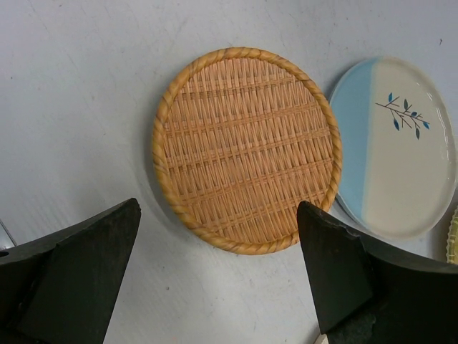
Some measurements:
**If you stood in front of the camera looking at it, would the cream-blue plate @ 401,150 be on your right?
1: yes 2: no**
2

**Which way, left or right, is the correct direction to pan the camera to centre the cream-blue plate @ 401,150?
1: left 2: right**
2

